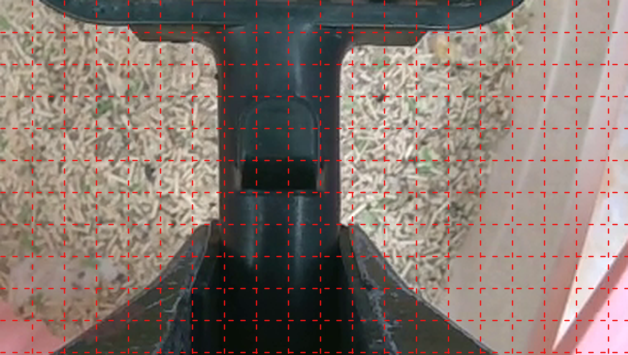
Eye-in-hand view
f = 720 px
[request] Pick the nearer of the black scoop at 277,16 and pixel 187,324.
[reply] pixel 187,324
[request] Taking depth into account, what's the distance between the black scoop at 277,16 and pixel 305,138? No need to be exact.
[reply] around 2 cm
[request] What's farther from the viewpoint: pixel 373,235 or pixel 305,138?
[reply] pixel 373,235
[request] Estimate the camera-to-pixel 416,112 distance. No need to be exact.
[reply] around 29 cm
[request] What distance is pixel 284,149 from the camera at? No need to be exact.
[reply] around 13 cm
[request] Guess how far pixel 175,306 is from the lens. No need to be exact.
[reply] around 10 cm
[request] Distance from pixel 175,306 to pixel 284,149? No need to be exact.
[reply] around 4 cm
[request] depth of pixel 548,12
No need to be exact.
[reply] around 29 cm
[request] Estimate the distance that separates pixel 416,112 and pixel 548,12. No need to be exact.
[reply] around 7 cm
